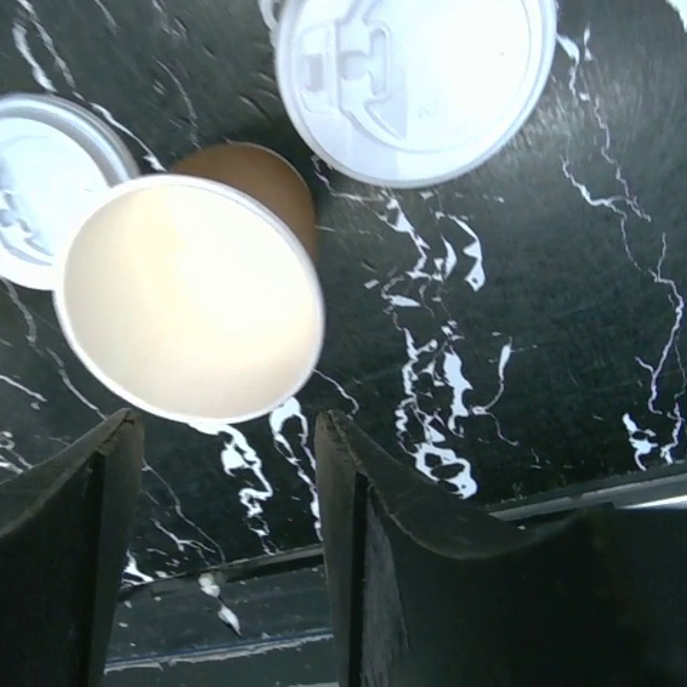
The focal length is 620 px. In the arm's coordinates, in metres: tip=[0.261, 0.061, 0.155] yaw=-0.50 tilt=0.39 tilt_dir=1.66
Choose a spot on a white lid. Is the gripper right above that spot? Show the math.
White lid: pixel (410, 75)
Where the gripper would land: (270, 311)
Gap right in the image ≈ 0.036 m
Gap up in the image ≈ 0.064 m
Image right, in the arm's axes = (cos(yaw), sin(yaw)) = (cos(-0.50), sin(-0.50)) = (0.878, -0.479)
Image up, in the arm's axes = (-sin(yaw), cos(yaw)) = (0.479, 0.878)
Move = gap right · image right + gap up · image up = 0.036 · (0.878, -0.479) + 0.064 · (0.479, 0.878) = (0.062, 0.039) m
New position = tip + move = (0.261, 0.061) + (0.062, 0.039) = (0.323, 0.100) m
Distance to move = √(0.062² + 0.039²) = 0.073 m
Lined up (within 0.02 m)? 0.073 ≥ 0.02, so no
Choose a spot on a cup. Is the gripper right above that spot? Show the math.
Cup: pixel (186, 294)
Where the gripper would land: (270, 311)
Gap right in the image ≈ -0.027 m
Gap up in the image ≈ 0.003 m
Image right, in the arm's axes = (cos(yaw), sin(yaw)) = (cos(-0.50), sin(-0.50)) = (0.878, -0.479)
Image up, in the arm's axes = (-sin(yaw), cos(yaw)) = (0.479, 0.878)
Move = gap right · image right + gap up · image up = -0.027 · (0.878, -0.479) + 0.003 · (0.479, 0.878) = (-0.022, 0.016) m
New position = tip + move = (0.261, 0.061) + (-0.022, 0.016) = (0.239, 0.077) m
Distance to move = √((-0.022)² + 0.016²) = 0.027 m
Lined up (within 0.02 m)? 0.027 ≥ 0.02, so no
